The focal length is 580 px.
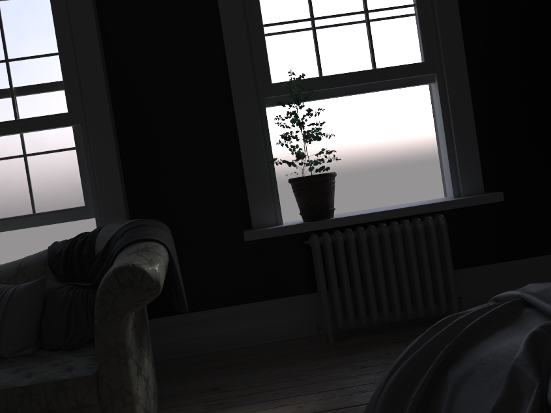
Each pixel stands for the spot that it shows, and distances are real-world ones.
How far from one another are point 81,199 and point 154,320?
1107 millimetres

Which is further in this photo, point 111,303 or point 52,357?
point 52,357

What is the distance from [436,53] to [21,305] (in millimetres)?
3467

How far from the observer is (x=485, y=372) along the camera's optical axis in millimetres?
1709

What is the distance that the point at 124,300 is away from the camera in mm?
2856

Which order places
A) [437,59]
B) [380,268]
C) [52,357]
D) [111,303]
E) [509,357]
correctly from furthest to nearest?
[437,59]
[380,268]
[52,357]
[111,303]
[509,357]

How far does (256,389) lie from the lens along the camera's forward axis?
11.6ft

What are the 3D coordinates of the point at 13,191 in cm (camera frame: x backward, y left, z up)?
(-441, 201, 12)

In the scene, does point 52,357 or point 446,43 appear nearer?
point 52,357

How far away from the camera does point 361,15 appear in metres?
4.50

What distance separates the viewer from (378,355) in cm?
385

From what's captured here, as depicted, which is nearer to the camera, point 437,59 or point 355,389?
point 355,389

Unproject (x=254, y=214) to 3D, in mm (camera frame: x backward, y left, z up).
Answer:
(-4431, 158, -63)

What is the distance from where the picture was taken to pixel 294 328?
4.57 metres

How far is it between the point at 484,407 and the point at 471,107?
11.0ft

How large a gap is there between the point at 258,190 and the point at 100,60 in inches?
60.6

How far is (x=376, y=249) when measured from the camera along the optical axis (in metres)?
4.25

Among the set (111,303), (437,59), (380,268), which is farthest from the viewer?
(437,59)

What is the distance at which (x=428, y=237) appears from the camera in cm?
438

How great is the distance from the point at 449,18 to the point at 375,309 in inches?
91.1

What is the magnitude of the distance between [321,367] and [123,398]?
139 cm

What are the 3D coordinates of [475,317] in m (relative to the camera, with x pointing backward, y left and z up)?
(-2.04, -0.70, -0.39)

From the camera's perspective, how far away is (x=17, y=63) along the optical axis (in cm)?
434
